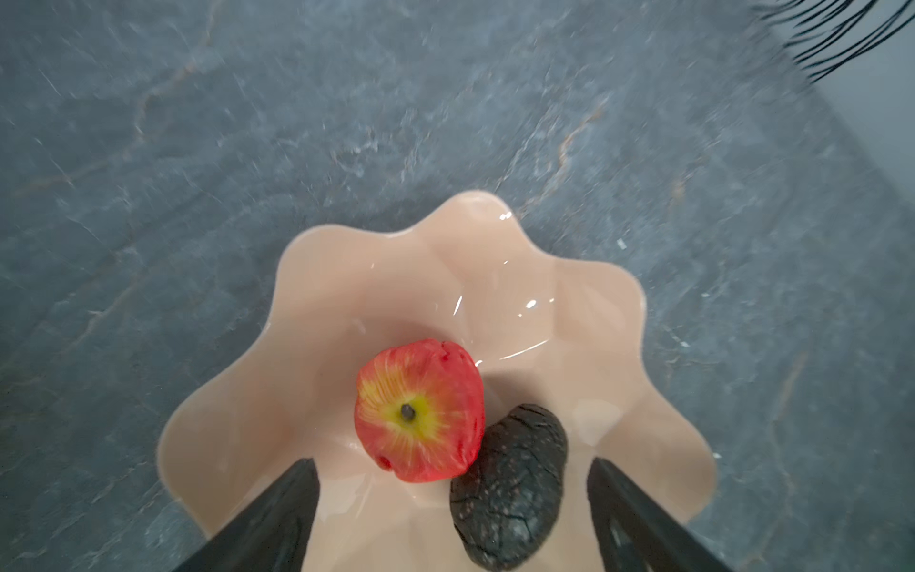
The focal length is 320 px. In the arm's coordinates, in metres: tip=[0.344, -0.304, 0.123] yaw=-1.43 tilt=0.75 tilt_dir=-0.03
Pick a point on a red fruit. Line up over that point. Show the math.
Red fruit: at (421, 415)
Going straight down, the gripper lands at: (433, 445)
Gap right in the picture ≈ -0.005 m
Gap up in the picture ≈ 0.012 m
Picture right, in the arm's axes = (cos(yaw), sin(yaw)) = (cos(-1.43), sin(-1.43)) = (0.140, -0.990)
Picture up, in the arm's axes = (-sin(yaw), cos(yaw)) = (0.990, 0.140)
Move = gap right × picture right + gap up × picture up = -0.005 × (0.140, -0.990) + 0.012 × (0.990, 0.140) = (0.011, 0.007) m
Goal = tip + move = (0.344, -0.304) + (0.011, 0.007) = (0.355, -0.297) m
Distance to move = √(0.011² + 0.007²) = 0.013 m
Already lined up (within 0.02 m)? 0.013 < 0.02, so yes
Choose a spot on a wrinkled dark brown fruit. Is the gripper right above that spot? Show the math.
Wrinkled dark brown fruit: at (506, 495)
Going straight down, the gripper lands at: (433, 445)
Gap right in the picture ≈ 0.036 m
Gap up in the picture ≈ -0.023 m
Picture right, in the arm's axes = (cos(yaw), sin(yaw)) = (cos(-1.43), sin(-1.43)) = (0.140, -0.990)
Picture up, in the arm's axes = (-sin(yaw), cos(yaw)) = (0.990, 0.140)
Move = gap right × picture right + gap up × picture up = 0.036 × (0.140, -0.990) + (-0.023) × (0.990, 0.140) = (-0.018, -0.039) m
Goal = tip + move = (0.344, -0.304) + (-0.018, -0.039) = (0.326, -0.343) m
Distance to move = √((-0.018)² + (-0.039)²) = 0.043 m
Lined up (within 0.02 m)? 0.043 ≥ 0.02, so no
